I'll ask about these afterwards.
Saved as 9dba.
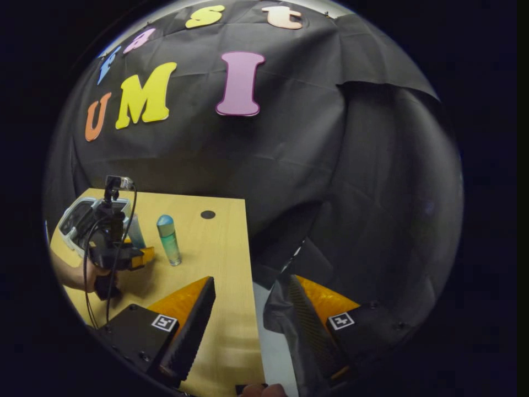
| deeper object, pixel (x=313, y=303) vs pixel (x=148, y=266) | pixel (x=148, y=266) |
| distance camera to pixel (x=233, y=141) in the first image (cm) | 68.8 |
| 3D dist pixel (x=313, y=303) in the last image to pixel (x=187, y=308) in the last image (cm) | 7.6 |
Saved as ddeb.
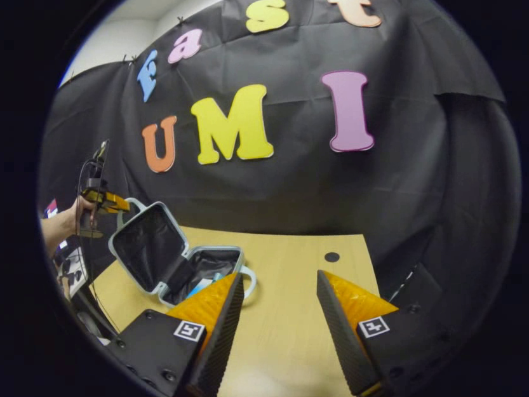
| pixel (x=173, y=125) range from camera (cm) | 79.7 |
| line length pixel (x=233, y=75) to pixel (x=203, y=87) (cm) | 14.1 |
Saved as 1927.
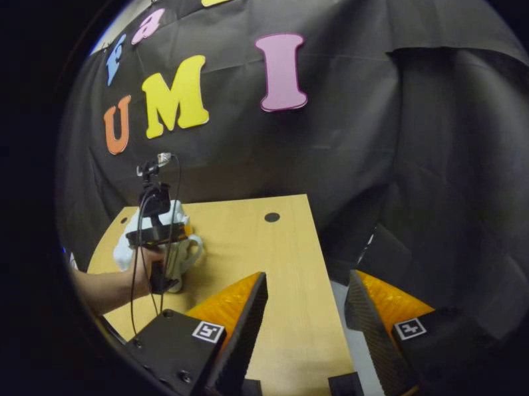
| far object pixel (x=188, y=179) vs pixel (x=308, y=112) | pixel (x=188, y=179) |
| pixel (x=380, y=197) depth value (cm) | 87.5 |
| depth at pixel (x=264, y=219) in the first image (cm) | 88.1 |
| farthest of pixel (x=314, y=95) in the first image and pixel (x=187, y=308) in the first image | pixel (x=314, y=95) in the first image |
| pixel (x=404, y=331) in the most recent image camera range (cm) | 5.6 |
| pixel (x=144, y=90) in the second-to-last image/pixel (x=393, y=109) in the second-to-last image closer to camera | pixel (x=393, y=109) in the second-to-last image |
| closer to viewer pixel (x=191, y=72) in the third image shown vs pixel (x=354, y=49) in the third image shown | pixel (x=354, y=49) in the third image shown |
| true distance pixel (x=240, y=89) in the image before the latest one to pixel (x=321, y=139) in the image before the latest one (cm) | 36.7 |
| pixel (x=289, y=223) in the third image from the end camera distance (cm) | 90.4 |
